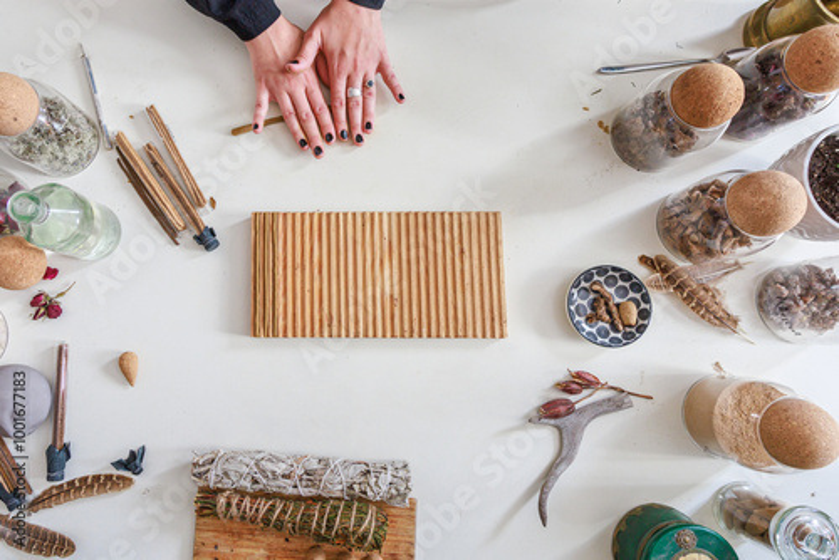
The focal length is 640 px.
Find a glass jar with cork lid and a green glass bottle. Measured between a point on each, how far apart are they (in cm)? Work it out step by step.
Glass jar with cork lid: pixel (730, 215), depth ≈ 62.9 cm
Green glass bottle: pixel (64, 222), depth ≈ 65.2 cm
Gap across the image ≈ 66.5 cm
Depth gap = 65.2 - 62.9 = 2.3 cm
Straight-line distance = √(gap across the image² + depth gap²) = √(66.5² + 2.3²) = 66.5 cm
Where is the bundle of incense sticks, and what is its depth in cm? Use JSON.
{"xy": [177, 193], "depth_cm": 72.4}
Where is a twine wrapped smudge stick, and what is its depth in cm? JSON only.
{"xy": [304, 477], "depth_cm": 68.9}
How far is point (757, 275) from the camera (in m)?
0.733
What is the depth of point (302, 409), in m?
0.718
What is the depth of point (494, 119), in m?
0.745
